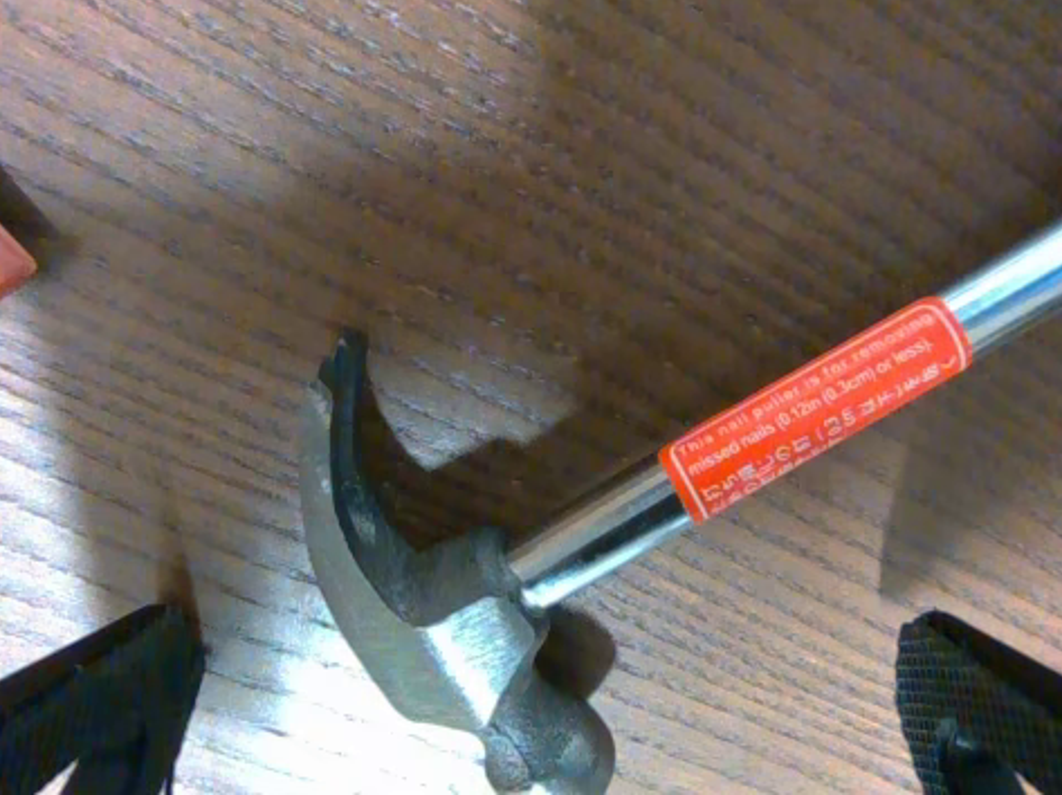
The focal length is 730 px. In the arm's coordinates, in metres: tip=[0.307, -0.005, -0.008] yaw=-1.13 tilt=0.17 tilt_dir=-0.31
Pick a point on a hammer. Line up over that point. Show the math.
Hammer: at (438, 607)
Spot straight below the gripper: (539, 649)
Gap right in the image ≈ -0.013 m
Gap up in the image ≈ 0.013 m
Image right, in the arm's axes = (cos(yaw), sin(yaw)) = (cos(-1.13), sin(-1.13)) = (0.427, -0.904)
Image up, in the arm's axes = (-sin(yaw), cos(yaw)) = (0.904, 0.427)
Move = gap right * image right + gap up * image up = -0.013 * (0.427, -0.904) + 0.013 * (0.904, 0.427) = (0.006, 0.017) m
New position = tip + move = (0.307, -0.005) + (0.006, 0.017) = (0.313, 0.012) m
Distance to move = sqrt(0.006^2 + 0.017^2) = 0.018 m
Lined up before moving (within 0.02 m)? 0.018 < 0.02, so yes
